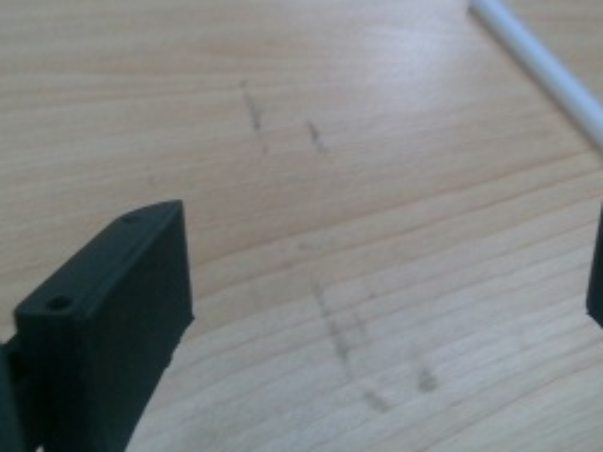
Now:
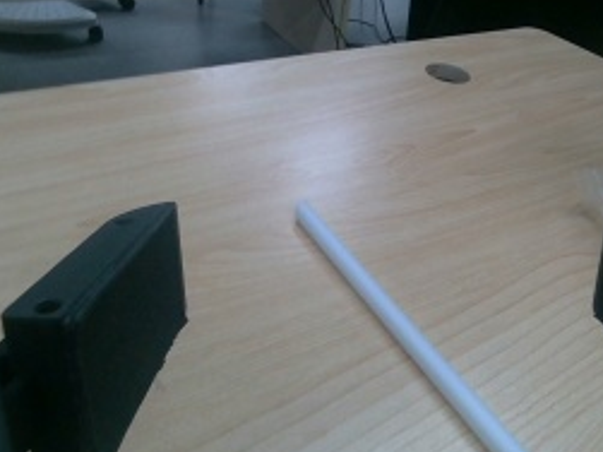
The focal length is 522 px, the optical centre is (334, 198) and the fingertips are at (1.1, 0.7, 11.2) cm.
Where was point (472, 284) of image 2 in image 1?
out of view
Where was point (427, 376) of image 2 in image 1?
out of view
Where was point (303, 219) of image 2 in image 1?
[480, 6]
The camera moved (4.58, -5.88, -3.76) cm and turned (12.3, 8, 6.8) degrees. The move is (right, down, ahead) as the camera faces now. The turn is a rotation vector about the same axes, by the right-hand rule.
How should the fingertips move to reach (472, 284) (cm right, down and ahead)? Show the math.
In image 1: out of view, so can't triangulate
Depth: about 31.1 cm
Right of the camera = (x - centre x) * depth / focal length = (472 - 334) * 31.1 / 522 = 8.2 cm
Down from the camera = (y - centre y) * depth / focal length = (284 - 198) * 31.1 / 522 = 5.1 cm
Offset = (right, down, depth) - fingertips = (8.2, 5.1, 31.1) - (1.1, 0.7, 11.2) = (7.1, 4.4, 19.9) cm
If I closed now, would that point be between the fingertips? no
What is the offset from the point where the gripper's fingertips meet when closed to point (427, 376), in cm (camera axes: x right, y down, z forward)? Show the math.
In image 1: out of view, so can't triangulate
Depth: about 25.5 cm
Right of the camera = (x - centre x) * depth / focal length = (427 - 334) * 25.5 / 522 = 4.5 cm
Down from the camera = (y - centre y) * depth / focal length = (376 - 198) * 25.5 / 522 = 8.7 cm
Offset = (right, down, depth) - fingertips = (4.5, 8.7, 25.5) - (1.1, 0.7, 11.2) = (3.4, 8.0, 14.3) cm
If I closed now, would that point be between the fingertips? no
